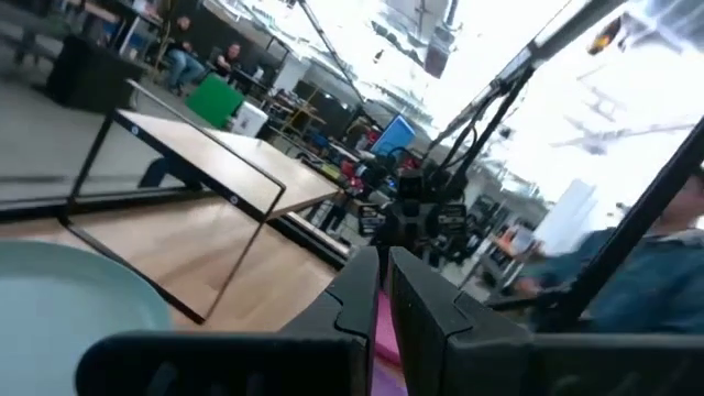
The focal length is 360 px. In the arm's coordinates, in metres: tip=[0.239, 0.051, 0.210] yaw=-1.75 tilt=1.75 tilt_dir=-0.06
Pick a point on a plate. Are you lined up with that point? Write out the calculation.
Plate: pixel (77, 298)
Going straight down, the gripper lands: below the picture
Gap right in the picture ≈ -0.168 m
Gap up in the picture ≈ 0.195 m
Picture right, in the arm's axes = (cos(yaw), sin(yaw)) = (cos(-1.75), sin(-1.75)) = (-0.178, -0.984)
Picture up, in the arm's axes = (-sin(yaw), cos(yaw)) = (0.984, -0.178)
Move = gap right × picture right + gap up × picture up = -0.168 × (-0.178, -0.984) + 0.195 × (0.984, -0.178) = (0.222, 0.131) m
New position = tip + move = (0.239, 0.051) + (0.222, 0.131) = (0.461, 0.182) m
Distance to move = √(0.222² + 0.131²) = 0.258 m
Lined up (within 0.02 m)? 0.258 ≥ 0.02, so no
